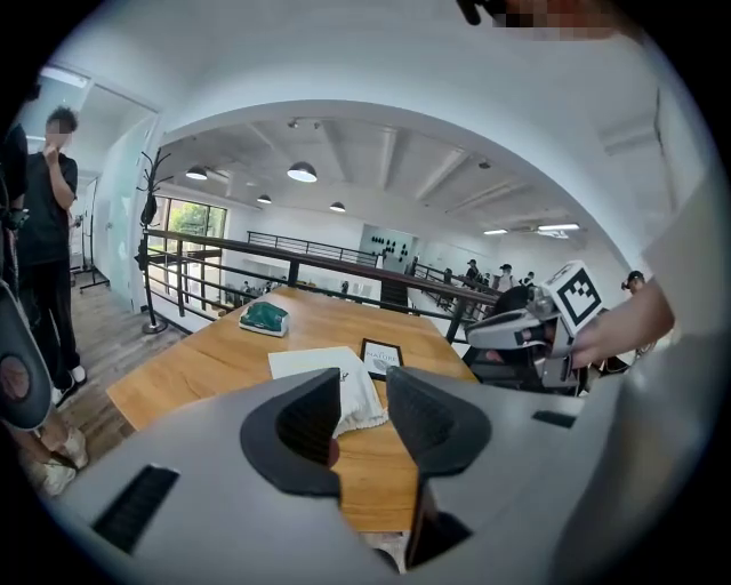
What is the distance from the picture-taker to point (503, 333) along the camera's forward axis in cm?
17.8

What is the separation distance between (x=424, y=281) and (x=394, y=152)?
13.633ft

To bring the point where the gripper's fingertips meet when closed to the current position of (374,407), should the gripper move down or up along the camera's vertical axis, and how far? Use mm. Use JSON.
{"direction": "down", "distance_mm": 221}

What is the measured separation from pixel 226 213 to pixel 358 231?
5418 mm

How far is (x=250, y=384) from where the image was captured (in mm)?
333

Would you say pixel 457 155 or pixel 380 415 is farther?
pixel 457 155

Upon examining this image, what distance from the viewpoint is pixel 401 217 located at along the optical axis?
6684mm

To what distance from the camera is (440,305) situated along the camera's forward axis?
14.079 feet

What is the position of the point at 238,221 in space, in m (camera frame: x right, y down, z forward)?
(-5.102, -2.714, 5.907)

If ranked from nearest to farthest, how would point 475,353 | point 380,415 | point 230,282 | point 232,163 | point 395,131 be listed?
1. point 380,415
2. point 475,353
3. point 395,131
4. point 232,163
5. point 230,282

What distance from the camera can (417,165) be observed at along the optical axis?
3953 millimetres

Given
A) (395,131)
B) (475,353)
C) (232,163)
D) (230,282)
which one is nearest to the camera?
(475,353)

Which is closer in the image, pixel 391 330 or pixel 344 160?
pixel 391 330

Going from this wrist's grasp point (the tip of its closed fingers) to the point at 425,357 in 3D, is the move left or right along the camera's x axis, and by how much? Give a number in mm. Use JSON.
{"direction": "right", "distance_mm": 244}

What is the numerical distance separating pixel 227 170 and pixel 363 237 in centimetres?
547.4

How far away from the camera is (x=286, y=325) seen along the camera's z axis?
0.587 meters

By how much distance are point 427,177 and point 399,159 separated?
1129mm

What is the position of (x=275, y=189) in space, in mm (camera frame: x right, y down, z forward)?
(-3589, -4073, 6129)

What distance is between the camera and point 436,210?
656.1 centimetres

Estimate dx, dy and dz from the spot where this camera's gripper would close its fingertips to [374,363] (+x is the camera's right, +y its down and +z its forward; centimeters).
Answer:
(3.0, 19.4, 41.2)

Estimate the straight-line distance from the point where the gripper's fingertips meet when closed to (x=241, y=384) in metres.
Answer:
0.402

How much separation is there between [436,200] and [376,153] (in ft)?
10.198

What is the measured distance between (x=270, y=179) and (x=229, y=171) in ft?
8.734

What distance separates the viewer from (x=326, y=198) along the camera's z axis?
6368 mm

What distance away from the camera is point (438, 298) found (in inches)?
171.23

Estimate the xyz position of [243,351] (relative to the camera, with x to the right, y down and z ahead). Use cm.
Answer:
(-34.8, 19.0, 43.0)

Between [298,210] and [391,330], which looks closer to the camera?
[391,330]
